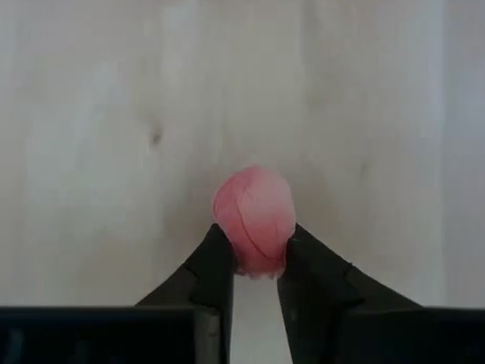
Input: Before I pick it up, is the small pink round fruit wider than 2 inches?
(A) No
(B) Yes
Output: (A)
